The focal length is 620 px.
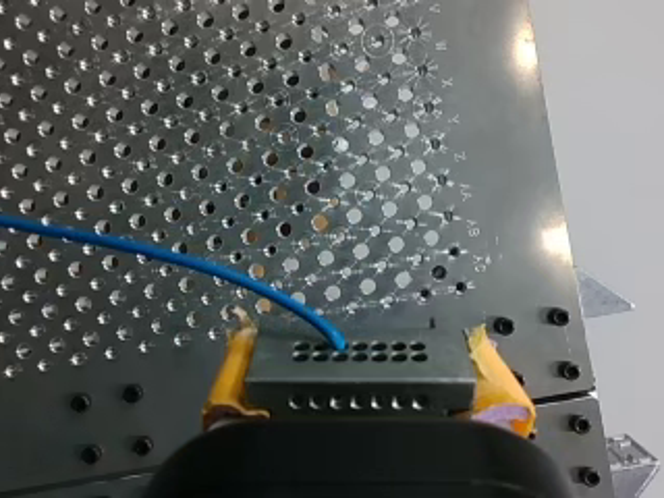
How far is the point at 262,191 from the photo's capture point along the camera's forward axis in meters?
0.348

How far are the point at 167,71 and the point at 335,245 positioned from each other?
13.3 cm

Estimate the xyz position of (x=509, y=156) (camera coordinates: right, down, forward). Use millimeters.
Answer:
(96, -50, 339)

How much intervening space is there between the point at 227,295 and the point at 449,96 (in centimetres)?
16.4

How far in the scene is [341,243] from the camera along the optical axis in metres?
0.346

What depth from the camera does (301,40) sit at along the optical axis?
0.345 metres

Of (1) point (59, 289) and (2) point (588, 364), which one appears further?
(1) point (59, 289)

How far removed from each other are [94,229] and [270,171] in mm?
105

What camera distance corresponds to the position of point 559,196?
0.337 m

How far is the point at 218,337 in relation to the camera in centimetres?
35.3

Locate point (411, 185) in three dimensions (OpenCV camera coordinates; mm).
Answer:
(44, -35, 343)

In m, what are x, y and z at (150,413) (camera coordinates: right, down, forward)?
(-0.103, 0.094, 0.356)

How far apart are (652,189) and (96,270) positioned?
1.038 ft

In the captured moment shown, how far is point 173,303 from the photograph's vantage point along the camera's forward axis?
35.6 centimetres

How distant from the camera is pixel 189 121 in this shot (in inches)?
13.79

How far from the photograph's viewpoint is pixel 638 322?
0.354 m

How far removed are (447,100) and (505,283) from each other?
0.104 meters

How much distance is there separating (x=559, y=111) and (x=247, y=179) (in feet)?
0.581

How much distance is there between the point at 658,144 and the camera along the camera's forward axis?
0.348 metres

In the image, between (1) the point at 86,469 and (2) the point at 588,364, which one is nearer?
(2) the point at 588,364
